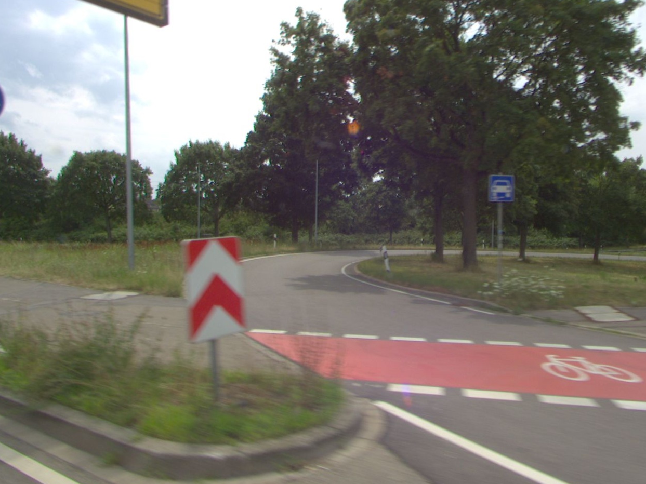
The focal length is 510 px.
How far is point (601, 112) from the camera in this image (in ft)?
52.3

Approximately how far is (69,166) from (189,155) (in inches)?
480

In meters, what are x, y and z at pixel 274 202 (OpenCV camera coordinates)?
(-4.47, -3.59, 48.56)

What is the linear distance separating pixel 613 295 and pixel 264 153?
114 ft

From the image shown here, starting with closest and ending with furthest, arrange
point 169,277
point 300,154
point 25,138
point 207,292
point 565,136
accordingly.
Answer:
1. point 207,292
2. point 169,277
3. point 565,136
4. point 300,154
5. point 25,138

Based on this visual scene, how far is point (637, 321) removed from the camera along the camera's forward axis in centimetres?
929

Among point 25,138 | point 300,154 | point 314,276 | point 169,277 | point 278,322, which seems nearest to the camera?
point 278,322

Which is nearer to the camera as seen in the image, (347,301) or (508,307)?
(508,307)

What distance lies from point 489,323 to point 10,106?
26.5 ft

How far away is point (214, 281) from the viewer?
4034 millimetres

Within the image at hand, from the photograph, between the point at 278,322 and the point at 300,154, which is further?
the point at 300,154

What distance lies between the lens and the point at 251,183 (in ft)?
143

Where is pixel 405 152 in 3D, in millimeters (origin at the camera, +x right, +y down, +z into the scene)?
(3688, -3834, 22367)

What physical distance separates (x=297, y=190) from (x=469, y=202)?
90.2 feet

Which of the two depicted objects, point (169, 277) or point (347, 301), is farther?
point (169, 277)

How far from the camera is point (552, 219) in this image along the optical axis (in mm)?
44246

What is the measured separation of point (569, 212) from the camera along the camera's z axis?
43702 millimetres

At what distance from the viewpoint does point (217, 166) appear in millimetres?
60209

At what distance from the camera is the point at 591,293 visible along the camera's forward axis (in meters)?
12.2

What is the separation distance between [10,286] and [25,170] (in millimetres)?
50523

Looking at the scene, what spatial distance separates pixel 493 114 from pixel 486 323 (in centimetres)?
778

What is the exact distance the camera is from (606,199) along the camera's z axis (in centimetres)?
4775

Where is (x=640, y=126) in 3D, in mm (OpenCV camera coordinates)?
(10805, -3789, 16338)
